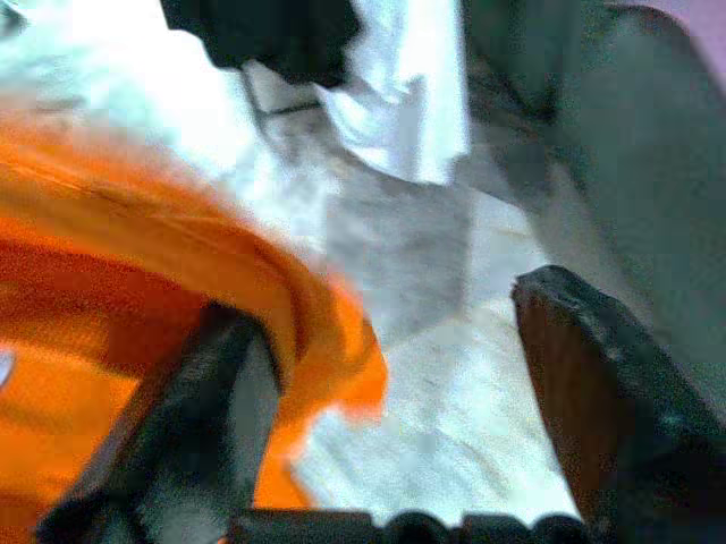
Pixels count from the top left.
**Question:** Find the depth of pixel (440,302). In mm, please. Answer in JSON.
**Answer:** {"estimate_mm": 870}

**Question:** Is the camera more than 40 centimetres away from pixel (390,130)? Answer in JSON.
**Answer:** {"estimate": true}

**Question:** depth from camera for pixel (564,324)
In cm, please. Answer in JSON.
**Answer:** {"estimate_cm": 7.7}

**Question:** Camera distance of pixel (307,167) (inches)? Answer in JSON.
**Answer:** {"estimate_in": 43.2}

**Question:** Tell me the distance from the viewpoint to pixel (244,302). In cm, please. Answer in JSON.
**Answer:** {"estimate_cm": 7.6}

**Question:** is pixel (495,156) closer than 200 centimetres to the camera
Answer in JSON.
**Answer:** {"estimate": true}

